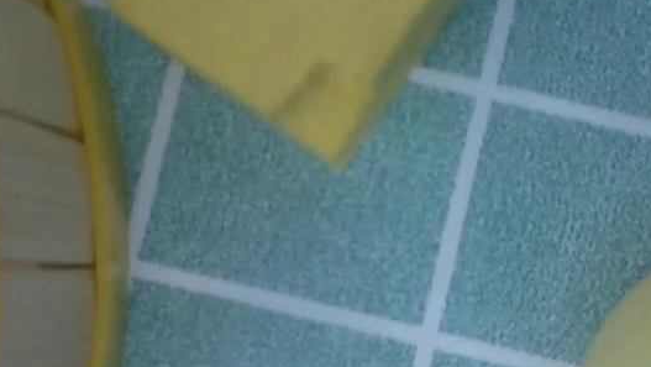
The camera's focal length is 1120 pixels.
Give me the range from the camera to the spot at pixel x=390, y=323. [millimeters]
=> 169 mm.
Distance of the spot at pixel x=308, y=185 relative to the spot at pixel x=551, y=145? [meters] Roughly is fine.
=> Roughly 0.04 m in a straight line.
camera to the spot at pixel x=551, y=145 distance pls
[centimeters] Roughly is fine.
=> About 17 cm from the camera.
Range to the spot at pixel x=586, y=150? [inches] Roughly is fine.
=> I'd estimate 7 in.
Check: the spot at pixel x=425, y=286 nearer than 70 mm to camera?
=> no
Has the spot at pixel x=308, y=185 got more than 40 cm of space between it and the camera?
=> no
